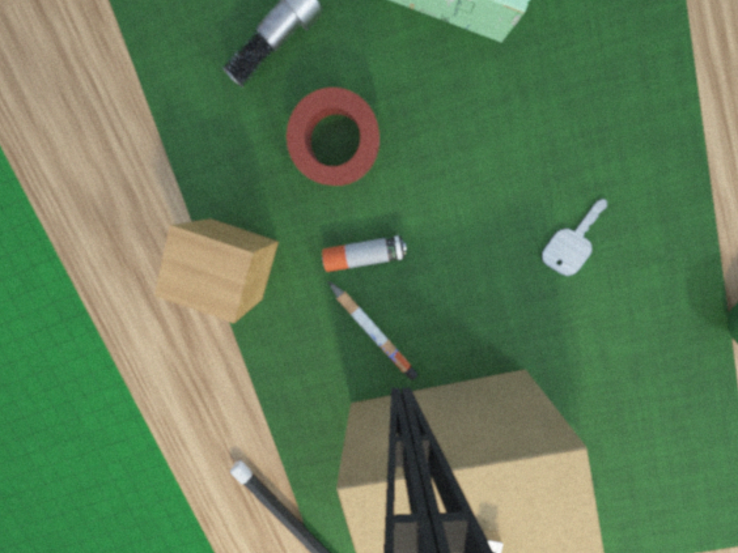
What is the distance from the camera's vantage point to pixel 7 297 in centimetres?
102.1

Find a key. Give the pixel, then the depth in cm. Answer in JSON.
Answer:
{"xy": [571, 245], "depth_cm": 24.3}

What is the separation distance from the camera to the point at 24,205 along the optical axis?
38.04 inches

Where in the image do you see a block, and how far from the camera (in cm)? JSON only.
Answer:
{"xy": [215, 268], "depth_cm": 20.7}

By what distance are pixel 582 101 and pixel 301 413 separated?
0.873 feet

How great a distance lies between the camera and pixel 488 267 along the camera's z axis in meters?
0.251

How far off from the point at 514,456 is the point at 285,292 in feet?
0.531

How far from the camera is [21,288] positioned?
1.014 metres

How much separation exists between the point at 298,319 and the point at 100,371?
1.080 meters

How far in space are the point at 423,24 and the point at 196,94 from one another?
0.141 m

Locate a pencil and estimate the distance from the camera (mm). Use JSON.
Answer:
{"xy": [289, 522], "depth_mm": 287}

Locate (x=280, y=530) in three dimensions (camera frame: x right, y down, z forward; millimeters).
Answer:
(-69, 196, 302)

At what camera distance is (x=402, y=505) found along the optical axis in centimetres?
19.5

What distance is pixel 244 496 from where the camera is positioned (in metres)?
0.297

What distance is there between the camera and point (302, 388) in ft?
0.900

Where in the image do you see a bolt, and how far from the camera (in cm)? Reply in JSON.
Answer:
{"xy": [276, 26], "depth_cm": 20.9}

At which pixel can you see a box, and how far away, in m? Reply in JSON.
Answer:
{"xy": [497, 475], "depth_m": 0.189}

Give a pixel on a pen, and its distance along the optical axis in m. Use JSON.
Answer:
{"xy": [374, 332], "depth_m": 0.256}

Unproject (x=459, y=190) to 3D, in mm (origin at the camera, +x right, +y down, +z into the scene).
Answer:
(55, -53, 242)

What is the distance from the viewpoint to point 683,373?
0.260 meters
